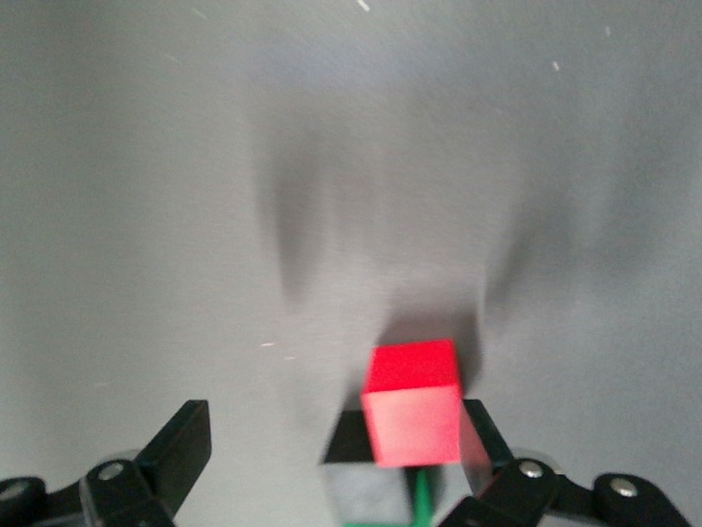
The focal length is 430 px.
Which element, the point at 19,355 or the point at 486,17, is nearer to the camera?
the point at 486,17

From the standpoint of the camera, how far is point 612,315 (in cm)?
16.8

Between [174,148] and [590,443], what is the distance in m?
0.223

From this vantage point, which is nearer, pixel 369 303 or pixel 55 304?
pixel 369 303

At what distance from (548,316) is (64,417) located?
267 mm

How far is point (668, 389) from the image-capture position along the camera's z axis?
6.79 inches

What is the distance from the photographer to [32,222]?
0.680 ft

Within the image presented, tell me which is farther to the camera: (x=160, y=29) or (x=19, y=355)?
(x=19, y=355)

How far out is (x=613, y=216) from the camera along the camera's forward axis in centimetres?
15.7

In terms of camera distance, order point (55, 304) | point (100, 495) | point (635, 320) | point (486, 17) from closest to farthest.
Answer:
point (100, 495) → point (486, 17) → point (635, 320) → point (55, 304)

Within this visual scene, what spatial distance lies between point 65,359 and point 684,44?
1.009 ft

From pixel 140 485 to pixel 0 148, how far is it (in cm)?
18.5

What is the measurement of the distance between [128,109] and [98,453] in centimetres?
19.8

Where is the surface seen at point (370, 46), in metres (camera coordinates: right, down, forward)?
(0.006, -0.080, 0.155)

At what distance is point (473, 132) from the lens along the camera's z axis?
0.516ft

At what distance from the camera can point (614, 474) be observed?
0.335 feet

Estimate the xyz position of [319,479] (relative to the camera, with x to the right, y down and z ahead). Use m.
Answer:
(-0.018, 0.112, 0.222)

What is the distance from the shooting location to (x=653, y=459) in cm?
18.3

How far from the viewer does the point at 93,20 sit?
171 mm

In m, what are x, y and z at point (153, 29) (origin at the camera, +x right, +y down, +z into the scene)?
(-0.080, -0.094, 0.168)

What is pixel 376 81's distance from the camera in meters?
0.158

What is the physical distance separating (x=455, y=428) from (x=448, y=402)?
0.44 inches

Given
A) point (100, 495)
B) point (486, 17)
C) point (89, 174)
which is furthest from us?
point (89, 174)
